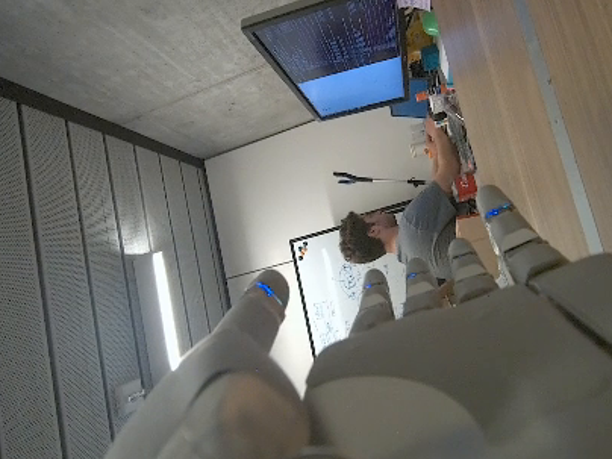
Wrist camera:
In terms of distance to the camera, between the point at 21,124 and the point at 250,112 the larger belongs to the point at 250,112.
Comparing the point at 227,129 and the point at 196,65, the smaller distance from the camera belongs to the point at 196,65.
Taking the point at 100,199 as the reference, the point at 168,285 is farther away by 0.3m.
